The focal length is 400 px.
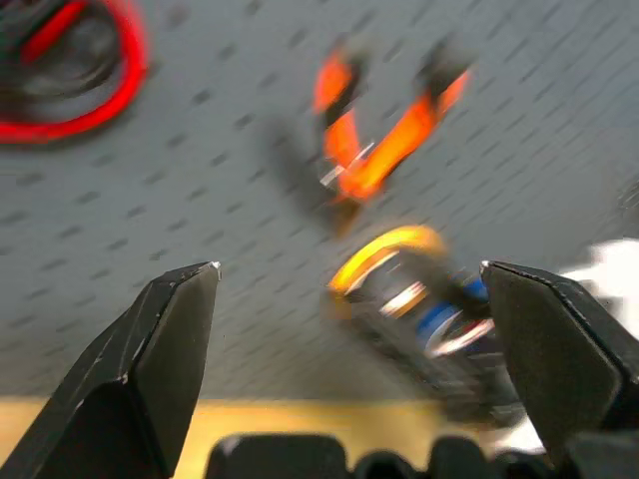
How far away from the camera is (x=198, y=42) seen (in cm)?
17.1

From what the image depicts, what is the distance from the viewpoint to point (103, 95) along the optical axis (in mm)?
167

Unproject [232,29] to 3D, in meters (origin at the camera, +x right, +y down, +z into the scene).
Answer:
(-0.039, -0.094, 0.173)

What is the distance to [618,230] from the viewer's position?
448 millimetres

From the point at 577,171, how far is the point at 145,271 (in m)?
0.36

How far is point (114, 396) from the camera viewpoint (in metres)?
0.06

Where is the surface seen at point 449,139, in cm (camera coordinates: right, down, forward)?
(8.7, -6.9, 26.3)

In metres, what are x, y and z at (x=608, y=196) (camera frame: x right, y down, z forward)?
(0.291, -0.046, 0.391)

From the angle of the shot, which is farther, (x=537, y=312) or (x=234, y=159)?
(x=234, y=159)

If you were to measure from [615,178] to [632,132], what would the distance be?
52 mm

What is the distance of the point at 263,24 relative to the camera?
0.581 feet

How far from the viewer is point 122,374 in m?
0.06

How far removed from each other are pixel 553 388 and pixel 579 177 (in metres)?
0.34

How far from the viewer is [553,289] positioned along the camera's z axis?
7.9 centimetres

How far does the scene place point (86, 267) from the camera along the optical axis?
0.23 m

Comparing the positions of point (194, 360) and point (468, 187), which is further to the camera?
point (468, 187)

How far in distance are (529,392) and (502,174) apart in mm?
259

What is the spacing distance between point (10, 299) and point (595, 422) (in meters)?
0.27

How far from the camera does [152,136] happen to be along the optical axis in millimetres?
190

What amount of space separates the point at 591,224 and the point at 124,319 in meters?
0.47

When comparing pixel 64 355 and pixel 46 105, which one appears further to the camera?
pixel 64 355

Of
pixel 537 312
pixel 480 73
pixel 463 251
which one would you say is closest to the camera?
pixel 537 312

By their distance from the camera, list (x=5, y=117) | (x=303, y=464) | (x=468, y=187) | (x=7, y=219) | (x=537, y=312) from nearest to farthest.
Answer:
(x=303, y=464)
(x=537, y=312)
(x=5, y=117)
(x=7, y=219)
(x=468, y=187)
